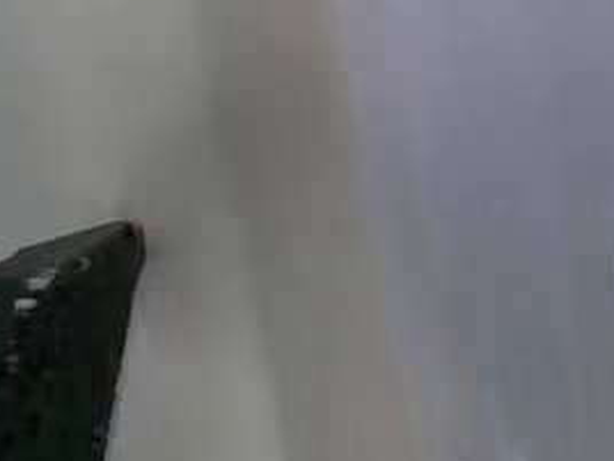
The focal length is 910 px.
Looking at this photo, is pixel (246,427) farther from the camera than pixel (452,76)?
Yes.

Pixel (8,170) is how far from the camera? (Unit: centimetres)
9.9 cm.

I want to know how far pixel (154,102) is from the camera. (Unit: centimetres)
9.9 cm.

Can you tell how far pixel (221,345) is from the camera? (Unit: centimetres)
10.3 cm.

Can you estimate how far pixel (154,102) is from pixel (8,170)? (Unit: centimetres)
1.7 cm.

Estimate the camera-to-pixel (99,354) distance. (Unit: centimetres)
9.2 cm.

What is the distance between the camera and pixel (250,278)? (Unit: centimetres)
10.3 cm.

